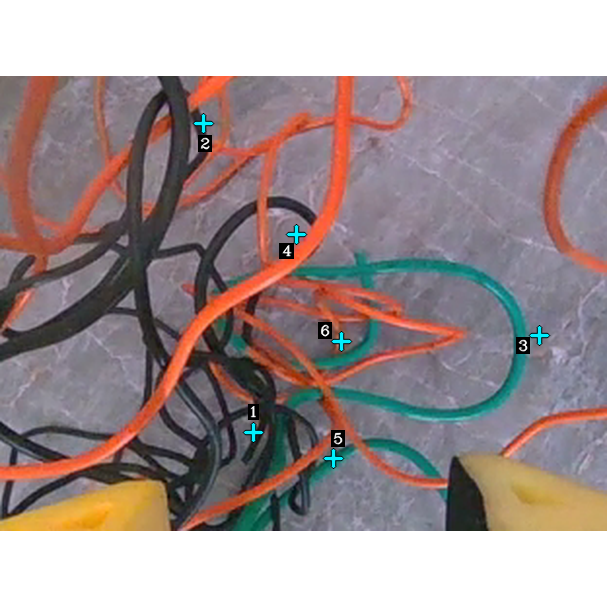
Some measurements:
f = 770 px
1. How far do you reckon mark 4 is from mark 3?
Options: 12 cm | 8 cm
8 cm
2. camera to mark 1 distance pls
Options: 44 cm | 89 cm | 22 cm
22 cm
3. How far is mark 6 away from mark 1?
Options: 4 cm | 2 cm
4 cm
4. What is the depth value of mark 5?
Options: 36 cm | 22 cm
22 cm
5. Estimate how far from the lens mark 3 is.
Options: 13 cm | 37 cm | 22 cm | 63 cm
22 cm
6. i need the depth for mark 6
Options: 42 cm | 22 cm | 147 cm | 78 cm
22 cm
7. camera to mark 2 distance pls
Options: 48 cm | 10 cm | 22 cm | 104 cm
22 cm
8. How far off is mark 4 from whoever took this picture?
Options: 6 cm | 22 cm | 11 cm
22 cm
